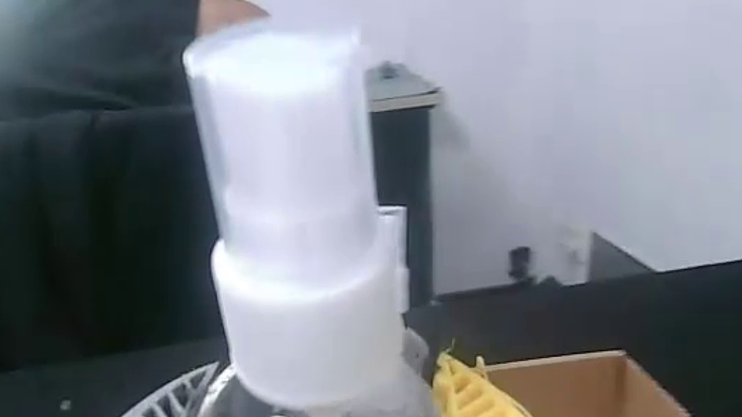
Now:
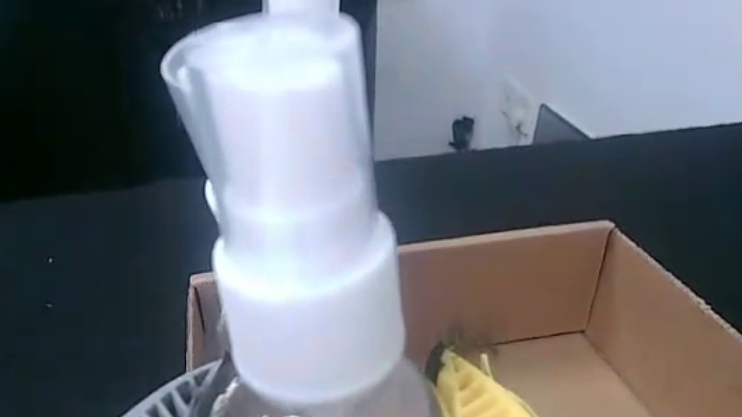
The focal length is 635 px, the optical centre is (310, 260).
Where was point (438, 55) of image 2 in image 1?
[491, 194]
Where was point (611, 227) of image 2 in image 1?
[621, 355]
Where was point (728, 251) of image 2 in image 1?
[739, 371]
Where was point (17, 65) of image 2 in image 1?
[147, 237]
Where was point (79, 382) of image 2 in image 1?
out of view
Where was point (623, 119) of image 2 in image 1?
[674, 249]
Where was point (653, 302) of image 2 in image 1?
[655, 413]
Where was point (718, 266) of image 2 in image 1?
[730, 385]
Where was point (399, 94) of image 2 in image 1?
[457, 231]
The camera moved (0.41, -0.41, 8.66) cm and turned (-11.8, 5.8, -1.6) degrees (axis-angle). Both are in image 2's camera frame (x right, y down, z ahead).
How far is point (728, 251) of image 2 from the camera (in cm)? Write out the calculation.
Same point in image 1: (739, 371)
Lens distortion: small
Corrected for the turn = (739, 371) rotated by (11.8, -5.8, 1.6) degrees = (644, 247)
Shift in x = 644 - 728 = -84 px
Pixels from centre = 644 - 310 = 334 px
Depth = (focal length * move right - pixels from centre * move ahead) / shift = (635 * 0.41 - 334 * 8.66) / (-84) = (260.35 - 2892.44) / (-84) = -2632.09 / (-84) = 31.3 cm
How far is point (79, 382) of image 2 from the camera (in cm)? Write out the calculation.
Same point in image 1: out of view, so can't triangulate
Estimated depth ~ 25.0 cm
